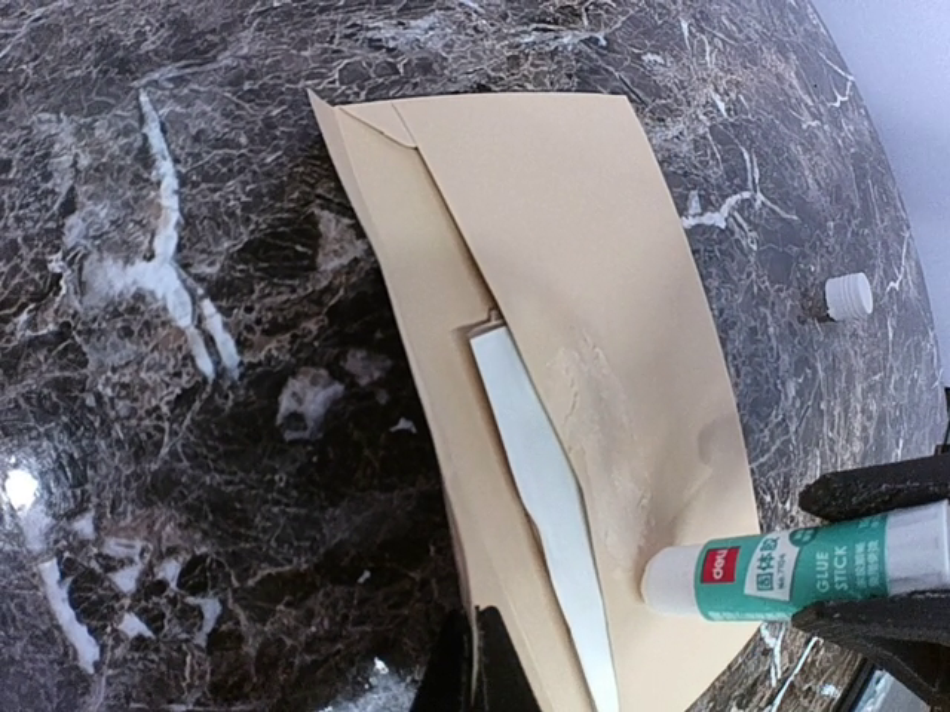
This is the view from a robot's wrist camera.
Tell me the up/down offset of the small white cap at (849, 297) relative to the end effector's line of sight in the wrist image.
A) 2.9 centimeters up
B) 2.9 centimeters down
A

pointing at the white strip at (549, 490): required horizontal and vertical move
1.9 centimeters to the right, then 0.6 centimeters up.

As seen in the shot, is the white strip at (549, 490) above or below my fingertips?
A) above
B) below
A

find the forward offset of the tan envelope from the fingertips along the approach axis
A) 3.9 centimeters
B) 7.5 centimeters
B

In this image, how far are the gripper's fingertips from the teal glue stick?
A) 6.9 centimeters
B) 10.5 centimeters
A

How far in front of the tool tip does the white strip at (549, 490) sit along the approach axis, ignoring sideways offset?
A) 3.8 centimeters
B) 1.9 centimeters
A

